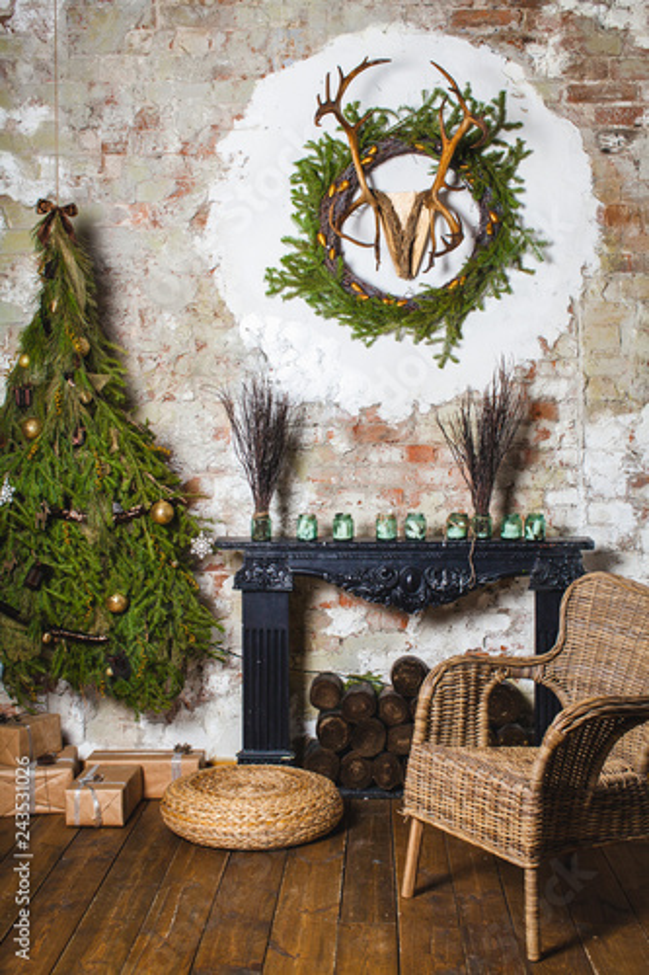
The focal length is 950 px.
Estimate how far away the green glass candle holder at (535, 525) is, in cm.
353.3
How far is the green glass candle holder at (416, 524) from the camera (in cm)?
352.3
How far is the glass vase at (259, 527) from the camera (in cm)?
350.0
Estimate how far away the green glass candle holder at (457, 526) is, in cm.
352.7
